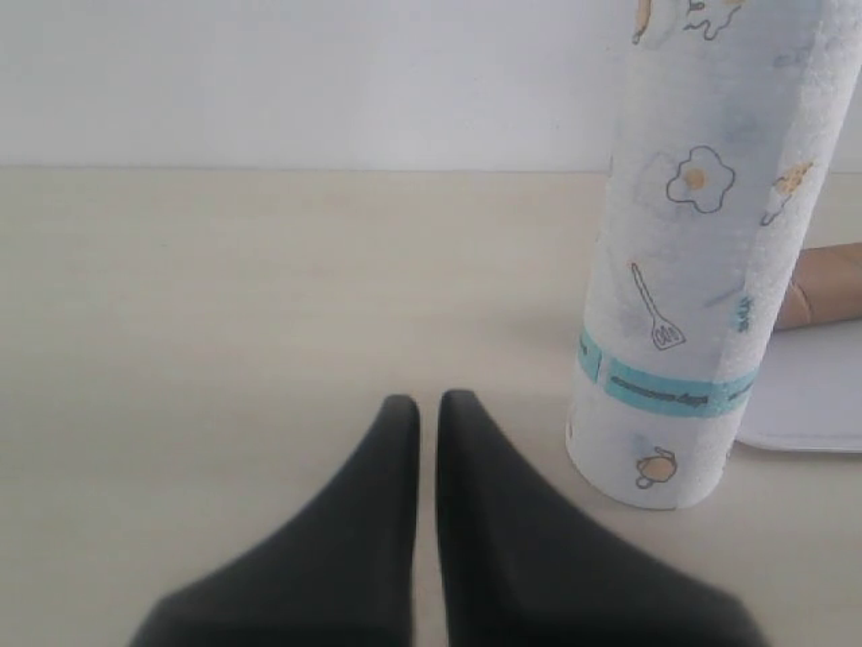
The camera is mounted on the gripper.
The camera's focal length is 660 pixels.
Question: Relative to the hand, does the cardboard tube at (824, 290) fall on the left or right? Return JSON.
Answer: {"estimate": "right"}

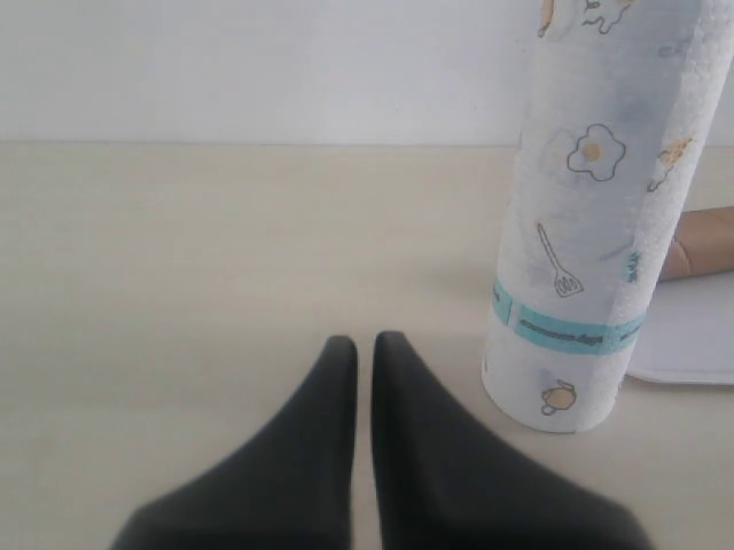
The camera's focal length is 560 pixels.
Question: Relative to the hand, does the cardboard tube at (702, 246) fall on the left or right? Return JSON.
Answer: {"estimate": "right"}

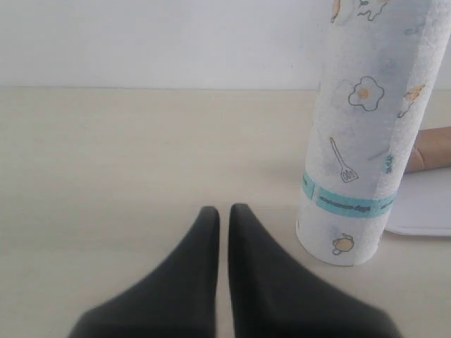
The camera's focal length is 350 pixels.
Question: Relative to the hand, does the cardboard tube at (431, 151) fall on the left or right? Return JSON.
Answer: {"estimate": "right"}

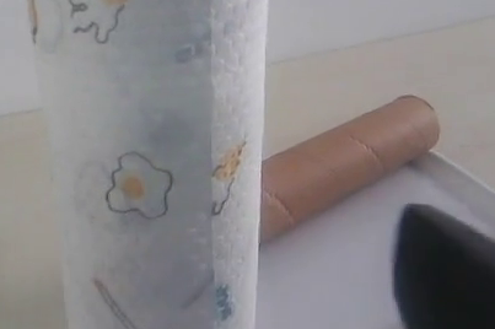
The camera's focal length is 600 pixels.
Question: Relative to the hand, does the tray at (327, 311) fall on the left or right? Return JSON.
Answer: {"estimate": "right"}

